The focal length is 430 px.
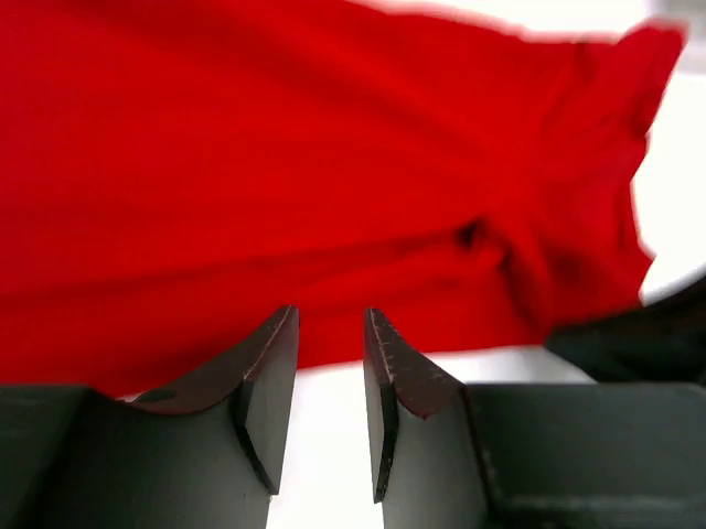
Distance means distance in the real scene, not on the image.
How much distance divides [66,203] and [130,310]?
0.051 meters

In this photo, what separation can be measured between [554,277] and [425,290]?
12.4 cm

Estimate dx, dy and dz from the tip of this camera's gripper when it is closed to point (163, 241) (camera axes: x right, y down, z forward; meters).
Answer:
(-0.076, -0.029, 0.044)

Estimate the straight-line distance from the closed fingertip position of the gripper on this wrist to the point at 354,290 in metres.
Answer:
0.098

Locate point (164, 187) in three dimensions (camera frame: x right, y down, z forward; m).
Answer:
(-0.080, -0.036, 0.192)

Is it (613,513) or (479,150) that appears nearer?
(613,513)

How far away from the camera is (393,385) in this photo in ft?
0.267

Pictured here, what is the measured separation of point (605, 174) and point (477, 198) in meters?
0.155

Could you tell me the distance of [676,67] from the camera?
1.310 ft

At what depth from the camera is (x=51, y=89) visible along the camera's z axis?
0.552 ft

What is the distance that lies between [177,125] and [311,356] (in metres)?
0.133

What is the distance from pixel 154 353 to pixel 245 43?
150 mm

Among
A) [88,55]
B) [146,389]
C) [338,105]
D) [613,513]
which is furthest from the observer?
[338,105]

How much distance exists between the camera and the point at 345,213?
0.773ft

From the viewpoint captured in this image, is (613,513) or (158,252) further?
(158,252)

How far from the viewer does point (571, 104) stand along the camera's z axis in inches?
12.40

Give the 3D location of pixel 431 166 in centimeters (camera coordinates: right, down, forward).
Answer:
(5.2, -6.1, 25.8)

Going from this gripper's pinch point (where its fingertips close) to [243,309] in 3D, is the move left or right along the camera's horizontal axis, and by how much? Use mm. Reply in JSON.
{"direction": "left", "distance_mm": 45}

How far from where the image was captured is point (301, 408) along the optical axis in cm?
23.6

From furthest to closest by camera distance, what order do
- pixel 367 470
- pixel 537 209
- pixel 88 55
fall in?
pixel 537 209
pixel 367 470
pixel 88 55

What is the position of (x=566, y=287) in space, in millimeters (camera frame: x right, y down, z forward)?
(173, 14, 335)

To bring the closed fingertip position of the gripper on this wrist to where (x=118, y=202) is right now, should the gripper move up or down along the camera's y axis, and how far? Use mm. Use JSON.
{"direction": "up", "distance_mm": 45}

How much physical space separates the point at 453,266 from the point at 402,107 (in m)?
0.101

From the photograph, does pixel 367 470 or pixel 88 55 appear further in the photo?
pixel 367 470

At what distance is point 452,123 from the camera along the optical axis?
26.3 cm

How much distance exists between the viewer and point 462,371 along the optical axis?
0.295 meters

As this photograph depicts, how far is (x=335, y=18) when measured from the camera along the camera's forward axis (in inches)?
8.82
